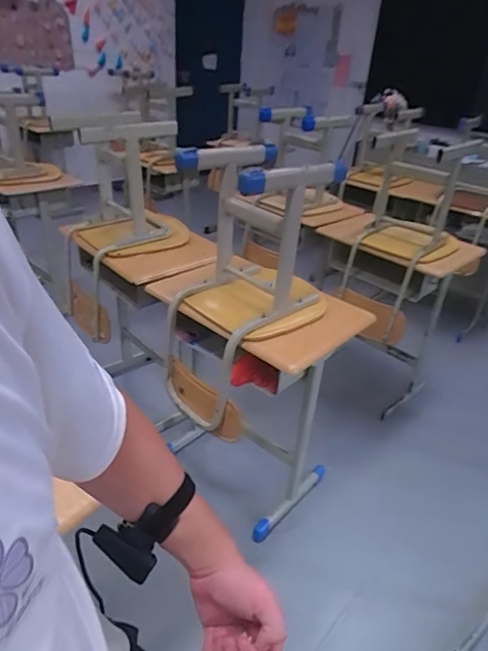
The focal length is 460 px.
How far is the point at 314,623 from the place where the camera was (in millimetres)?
1383

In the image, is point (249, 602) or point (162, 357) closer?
point (249, 602)

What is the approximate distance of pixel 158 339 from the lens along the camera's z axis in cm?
214.0

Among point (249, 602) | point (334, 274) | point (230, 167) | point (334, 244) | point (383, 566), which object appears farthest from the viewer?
point (334, 274)

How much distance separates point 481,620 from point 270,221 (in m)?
1.346

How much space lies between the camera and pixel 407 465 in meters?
1.893

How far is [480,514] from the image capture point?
168.6cm

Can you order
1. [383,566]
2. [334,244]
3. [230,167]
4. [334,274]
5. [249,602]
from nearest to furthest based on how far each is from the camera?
[249,602] < [230,167] < [383,566] < [334,244] < [334,274]

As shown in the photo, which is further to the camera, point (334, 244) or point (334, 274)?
point (334, 274)

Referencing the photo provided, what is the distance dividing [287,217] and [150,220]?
97.3 centimetres

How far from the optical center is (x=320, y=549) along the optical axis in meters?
1.588

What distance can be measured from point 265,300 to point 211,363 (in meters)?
0.288

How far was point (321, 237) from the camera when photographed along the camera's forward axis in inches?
85.12

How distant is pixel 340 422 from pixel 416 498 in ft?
1.413

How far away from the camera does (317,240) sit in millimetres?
2198

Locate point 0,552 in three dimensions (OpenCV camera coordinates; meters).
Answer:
(-0.112, 0.104, 0.210)

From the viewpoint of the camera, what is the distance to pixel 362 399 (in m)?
2.143

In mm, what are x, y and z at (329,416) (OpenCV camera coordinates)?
(382, 406, 2034)

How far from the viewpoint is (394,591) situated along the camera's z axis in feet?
4.844

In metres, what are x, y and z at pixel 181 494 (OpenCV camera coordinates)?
(-0.066, 0.176, 0.477)

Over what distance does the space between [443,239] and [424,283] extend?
226mm

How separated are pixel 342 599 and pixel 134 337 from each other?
1.390 metres
